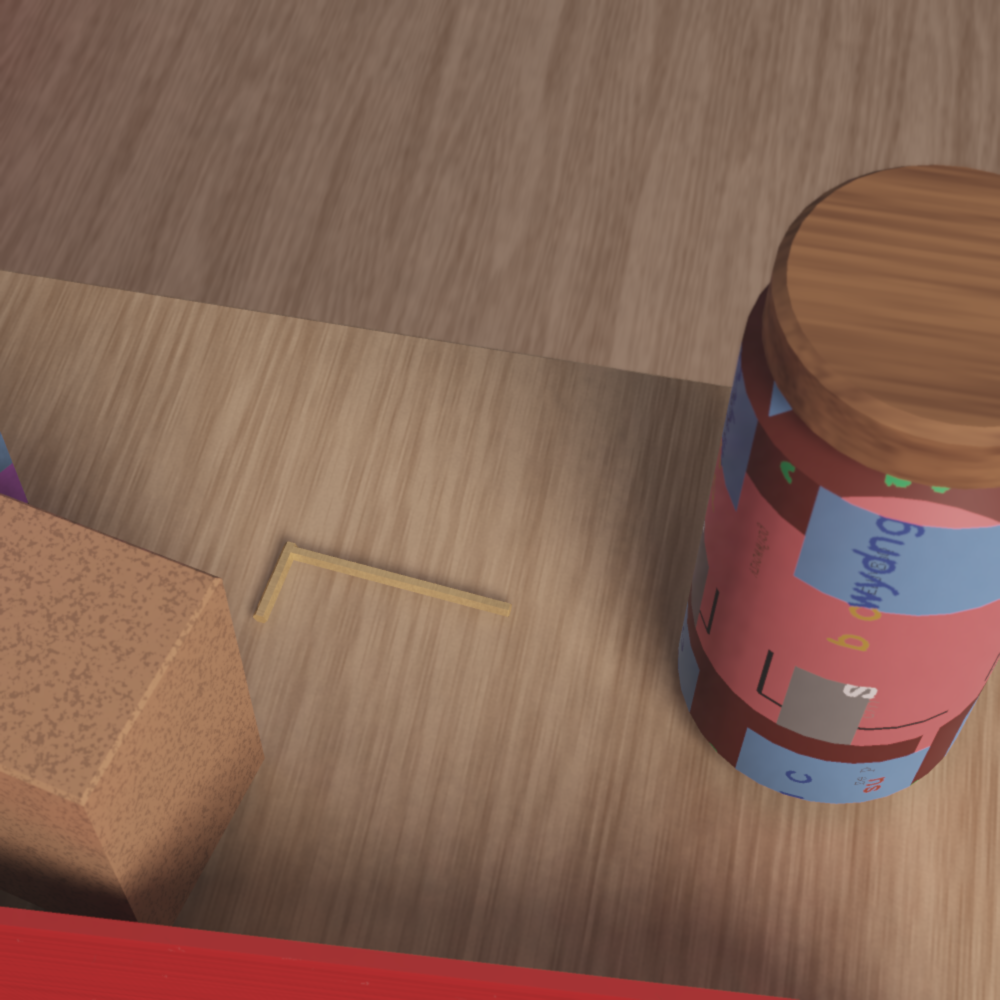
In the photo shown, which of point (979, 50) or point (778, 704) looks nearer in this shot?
point (778, 704)

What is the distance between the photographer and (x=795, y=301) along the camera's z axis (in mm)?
257

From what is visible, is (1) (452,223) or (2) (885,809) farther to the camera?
(1) (452,223)

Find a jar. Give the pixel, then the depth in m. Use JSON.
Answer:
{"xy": [857, 495], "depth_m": 0.260}

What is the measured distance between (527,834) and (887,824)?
0.244 feet

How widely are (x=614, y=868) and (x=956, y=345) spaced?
140 mm

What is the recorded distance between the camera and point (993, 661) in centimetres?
31.4

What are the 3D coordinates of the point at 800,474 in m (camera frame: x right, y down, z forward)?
(0.047, -0.004, 0.265)

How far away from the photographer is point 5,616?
28.8 centimetres

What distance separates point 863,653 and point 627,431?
0.12 meters

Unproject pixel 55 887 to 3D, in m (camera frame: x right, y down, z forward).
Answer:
(-0.084, 0.073, 0.318)

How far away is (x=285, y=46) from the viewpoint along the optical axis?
1753mm

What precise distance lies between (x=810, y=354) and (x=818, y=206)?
3.0 cm

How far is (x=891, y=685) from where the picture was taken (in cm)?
30.1

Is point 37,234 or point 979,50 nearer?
point 37,234

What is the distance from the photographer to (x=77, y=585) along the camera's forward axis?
0.29m

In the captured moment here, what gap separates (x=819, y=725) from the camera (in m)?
0.32

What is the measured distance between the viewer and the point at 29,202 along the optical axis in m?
1.63
